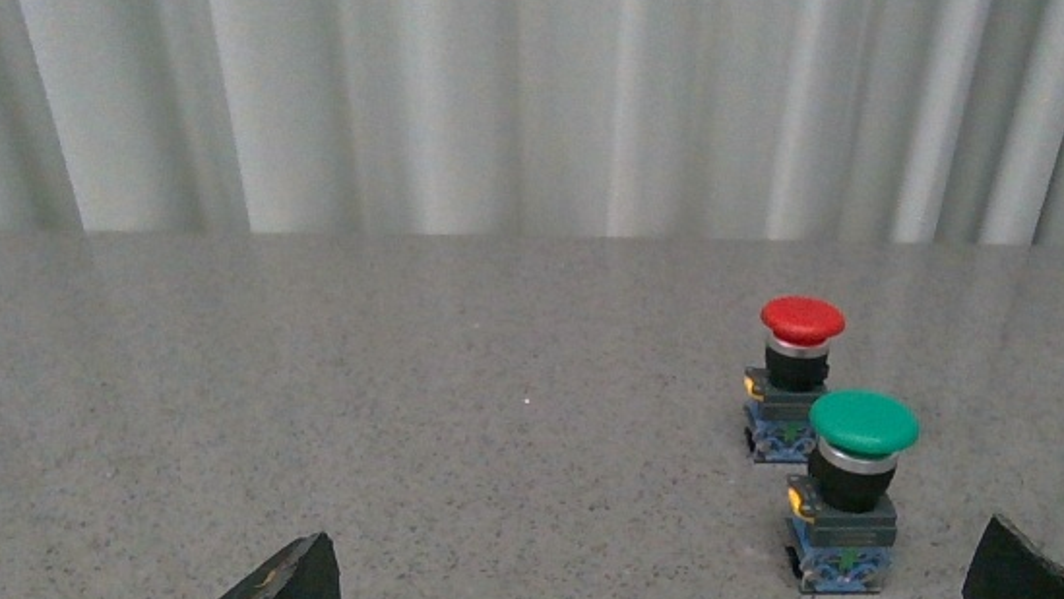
Could you tell me the width of the green button seen at 867,425 (centimeters)?
=> Roughly 3.6cm.
